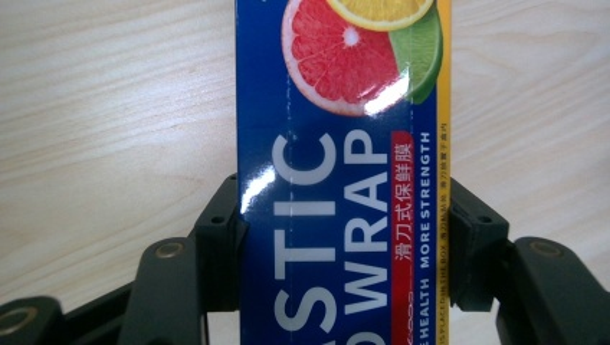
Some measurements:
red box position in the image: Not in view.
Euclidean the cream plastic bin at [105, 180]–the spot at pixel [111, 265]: Cream plastic bin not found.
